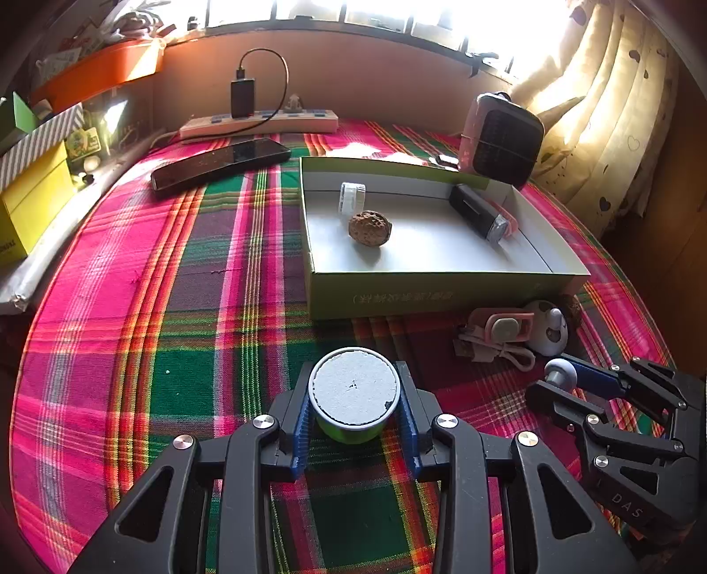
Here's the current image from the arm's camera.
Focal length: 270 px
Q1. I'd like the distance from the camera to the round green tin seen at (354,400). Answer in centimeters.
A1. 9.2 cm

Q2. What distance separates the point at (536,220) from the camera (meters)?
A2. 0.234 m

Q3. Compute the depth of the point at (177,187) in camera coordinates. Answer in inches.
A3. 8.3 in

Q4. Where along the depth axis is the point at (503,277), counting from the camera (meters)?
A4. 0.145 m

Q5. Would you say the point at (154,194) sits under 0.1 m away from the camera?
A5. no

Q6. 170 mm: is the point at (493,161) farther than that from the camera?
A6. yes

